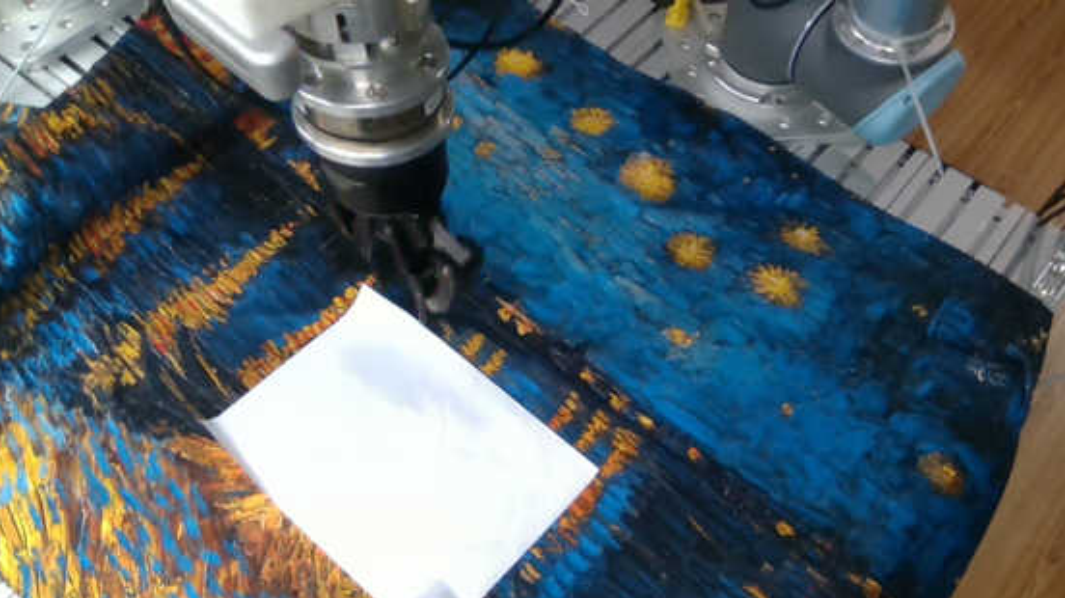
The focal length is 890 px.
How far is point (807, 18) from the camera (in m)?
0.90
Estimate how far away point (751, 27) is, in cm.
94.2
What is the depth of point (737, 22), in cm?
95.5
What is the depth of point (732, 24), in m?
0.97
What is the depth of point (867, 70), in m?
0.85
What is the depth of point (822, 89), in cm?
91.0
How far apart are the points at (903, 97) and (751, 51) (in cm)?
18.9
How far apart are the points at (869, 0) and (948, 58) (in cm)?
10.9
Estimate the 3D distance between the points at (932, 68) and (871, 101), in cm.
6.2
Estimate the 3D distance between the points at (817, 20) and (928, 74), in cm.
12.6
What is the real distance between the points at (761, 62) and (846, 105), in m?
0.12
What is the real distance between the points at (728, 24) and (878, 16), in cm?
21.7
